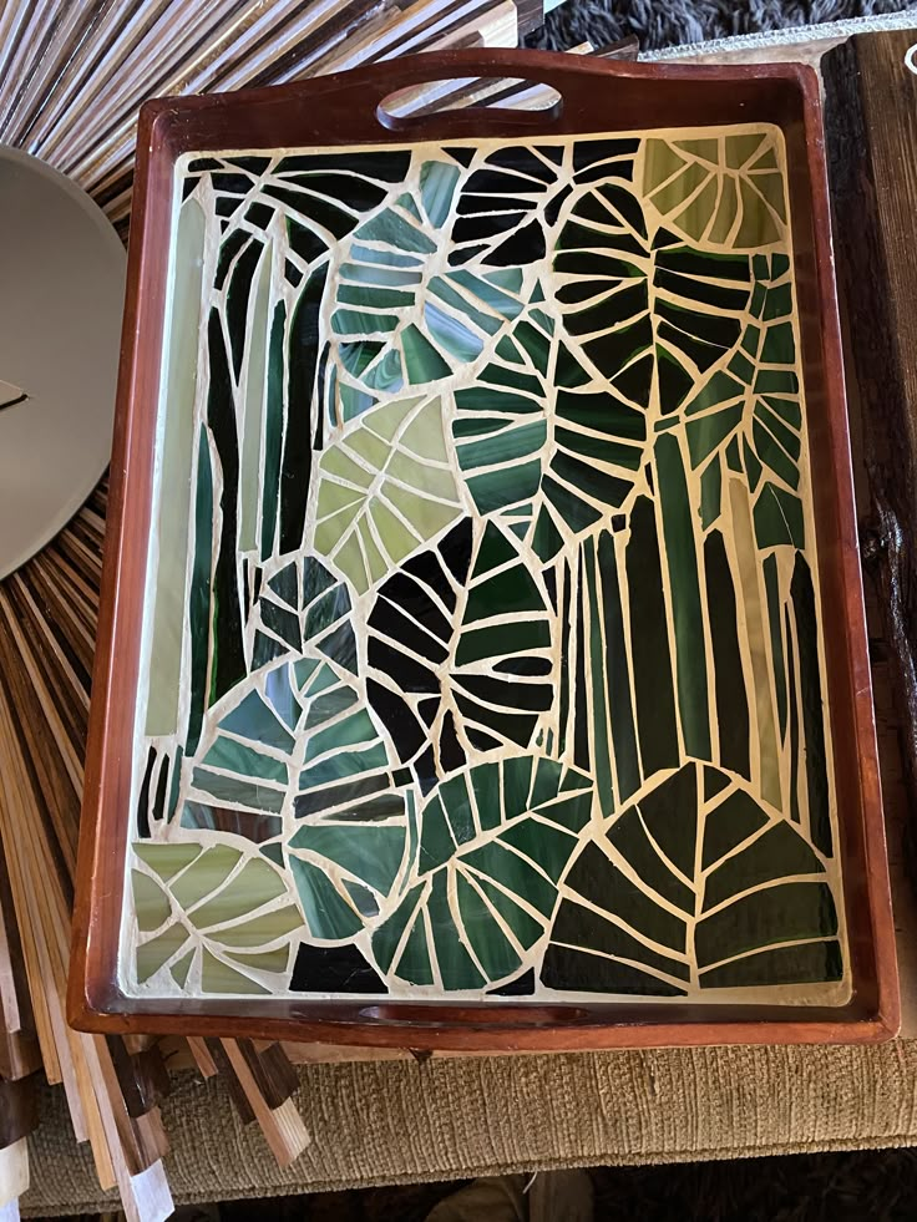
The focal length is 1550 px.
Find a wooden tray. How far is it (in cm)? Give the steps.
Position in the image: (481, 576)
Opposite edges: (481, 1046), (489, 52)
Size in the image = sqrt((489 - 481)**2 + (1046 - 52)**2) = 994 px
True size ~ 45.7 cm
Distance from the camera = focal length * true size / size in the image = 1550 * 45.7 / 994 = 71.3 cm
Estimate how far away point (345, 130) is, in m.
0.762
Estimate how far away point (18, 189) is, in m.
0.836
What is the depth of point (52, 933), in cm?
78.6
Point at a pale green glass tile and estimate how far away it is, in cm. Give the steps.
Position in the image: (180, 475)
Opposite edges: (161, 733), (191, 202)
Size in the image = sqrt((191 - 161)**2 + (733 - 202)**2) = 532 px
True size ~ 25.3 cm
Distance from the camera = focal length * true size / size in the image = 1550 * 25.3 / 532 = 73.7 cm
